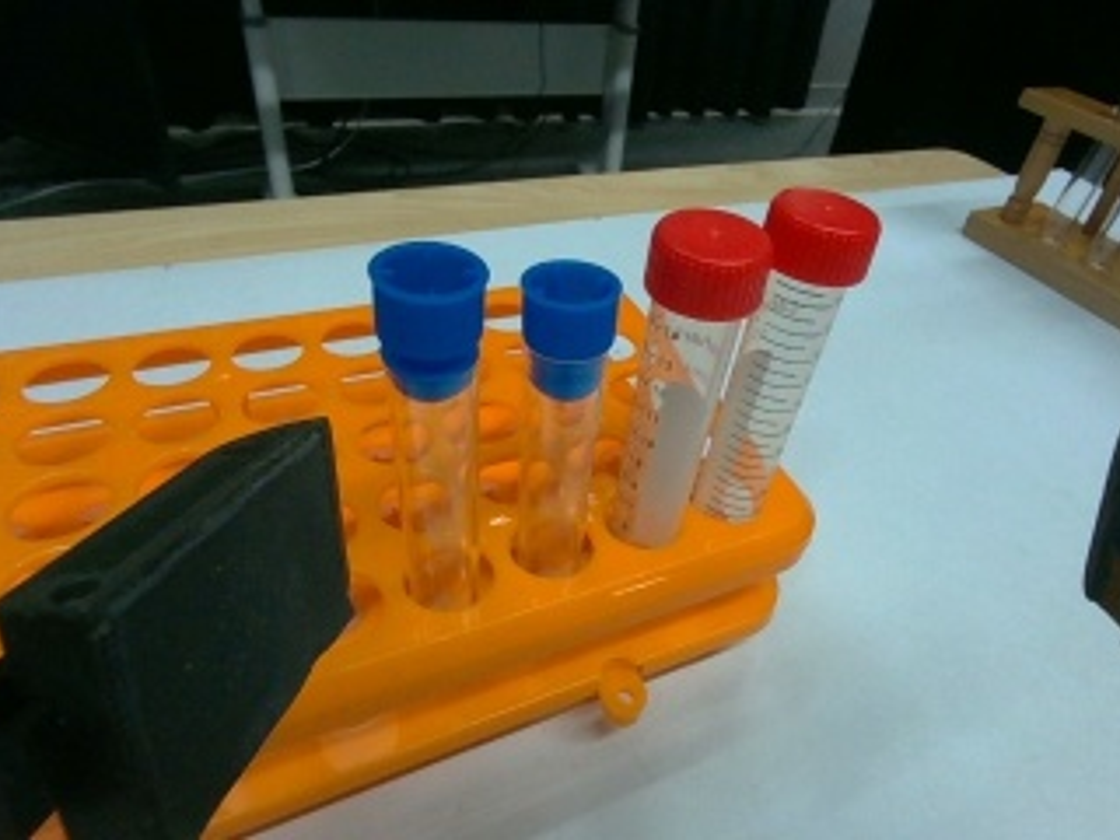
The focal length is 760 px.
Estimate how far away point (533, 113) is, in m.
2.17
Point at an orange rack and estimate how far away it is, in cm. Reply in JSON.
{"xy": [47, 428], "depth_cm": 17.2}
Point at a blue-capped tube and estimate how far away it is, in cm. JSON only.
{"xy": [568, 288], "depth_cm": 12.3}
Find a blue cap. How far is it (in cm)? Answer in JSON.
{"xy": [428, 274], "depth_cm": 10.8}
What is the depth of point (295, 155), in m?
1.79
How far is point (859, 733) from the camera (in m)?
0.19
